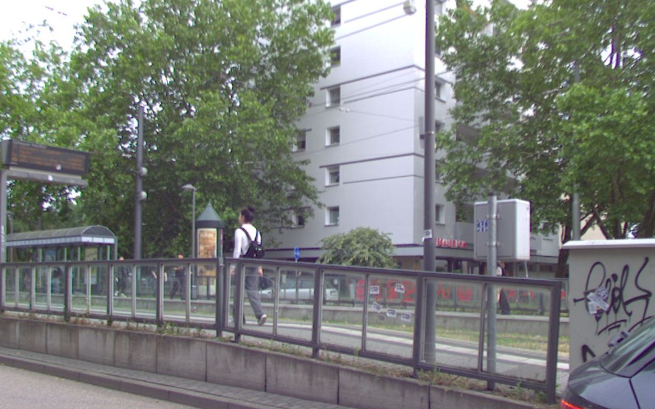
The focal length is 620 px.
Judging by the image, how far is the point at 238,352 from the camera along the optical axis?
22.0 ft

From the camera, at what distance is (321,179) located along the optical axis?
44623mm

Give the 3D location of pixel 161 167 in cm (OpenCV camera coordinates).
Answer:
(-1119, -240, 4185)

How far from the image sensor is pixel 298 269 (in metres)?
6.37

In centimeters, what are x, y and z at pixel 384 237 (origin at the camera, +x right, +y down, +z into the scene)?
(318, 179, 3447)

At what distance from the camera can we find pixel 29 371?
28.8 feet

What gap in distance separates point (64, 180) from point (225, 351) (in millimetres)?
7076

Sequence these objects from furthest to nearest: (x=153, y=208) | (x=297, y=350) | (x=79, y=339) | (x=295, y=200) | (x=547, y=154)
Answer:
(x=153, y=208) > (x=295, y=200) > (x=547, y=154) > (x=79, y=339) > (x=297, y=350)

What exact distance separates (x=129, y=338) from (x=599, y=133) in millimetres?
21756

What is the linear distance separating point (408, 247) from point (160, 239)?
2822 centimetres

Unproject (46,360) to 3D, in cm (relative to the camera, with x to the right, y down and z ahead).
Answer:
(-424, 229, 906)

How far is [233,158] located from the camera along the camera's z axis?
35.7 metres

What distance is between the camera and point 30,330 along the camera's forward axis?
994 centimetres

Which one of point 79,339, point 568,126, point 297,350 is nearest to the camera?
point 297,350

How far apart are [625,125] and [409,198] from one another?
1451 cm

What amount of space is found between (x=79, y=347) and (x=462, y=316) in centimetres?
898

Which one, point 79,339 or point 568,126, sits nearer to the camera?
point 79,339

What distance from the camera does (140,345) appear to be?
7918mm

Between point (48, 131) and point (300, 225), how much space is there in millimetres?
19000

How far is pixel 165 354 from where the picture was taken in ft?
24.9

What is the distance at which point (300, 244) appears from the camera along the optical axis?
45448mm

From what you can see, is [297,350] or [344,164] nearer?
[297,350]

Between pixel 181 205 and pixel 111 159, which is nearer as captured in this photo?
pixel 111 159
